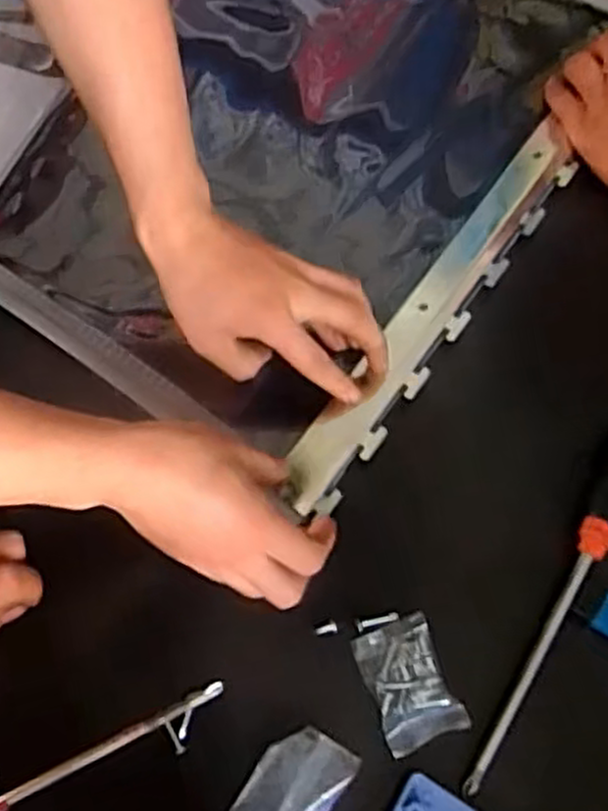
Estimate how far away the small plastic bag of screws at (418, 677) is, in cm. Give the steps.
Endpoints: (366, 620), (423, 747)
Physical size ≈ 7.5 cm
Size in the image = √((423 - 366)² + (747 - 620)²) = 139 px
Focal length ≈ 750 px
Depth = focal length × physical size / size in the image = 750 × 7.5 / 139 = 40.5 cm
